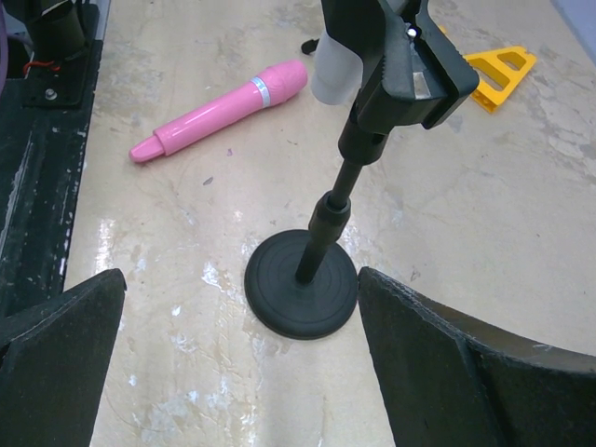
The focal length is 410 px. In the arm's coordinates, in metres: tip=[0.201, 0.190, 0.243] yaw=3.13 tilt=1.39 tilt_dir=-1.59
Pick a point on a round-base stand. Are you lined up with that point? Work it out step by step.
Round-base stand: at (303, 311)
Going straight down, the gripper lands at: (227, 407)
Error right in the image ≈ 0.067 m
Error up in the image ≈ 0.080 m
Image right, in the arm's axes = (cos(yaw), sin(yaw)) = (cos(3.13), sin(3.13)) = (-1.000, 0.012)
Image up, in the arm's axes = (-sin(yaw), cos(yaw)) = (-0.012, -1.000)
Move = error right × image right + error up × image up = 0.067 × (-1.000, 0.012) + 0.080 × (-0.012, -1.000) = (-0.068, -0.079) m
Goal = tip + move = (0.201, 0.190) + (-0.068, -0.079) = (0.133, 0.111) m
Distance to move = √((-0.068)² + (-0.079)²) = 0.104 m
Lined up (within 0.02 m)? 0.104 ≥ 0.02, so no
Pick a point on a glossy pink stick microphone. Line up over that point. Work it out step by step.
Glossy pink stick microphone: at (272, 88)
Going straight down, the gripper lands at: (227, 407)
Error right in the image ≈ 0.045 m
Error up in the image ≈ 0.340 m
Image right, in the arm's axes = (cos(yaw), sin(yaw)) = (cos(3.13), sin(3.13)) = (-1.000, 0.012)
Image up, in the arm's axes = (-sin(yaw), cos(yaw)) = (-0.012, -1.000)
Move = error right × image right + error up × image up = 0.045 × (-1.000, 0.012) + 0.340 × (-0.012, -1.000) = (-0.049, -0.339) m
Goal = tip + move = (0.201, 0.190) + (-0.049, -0.339) = (0.152, -0.149) m
Distance to move = √((-0.049)² + (-0.339)²) = 0.343 m
Lined up to begin with (within 0.02 m)? 0.343 ≥ 0.02, so no
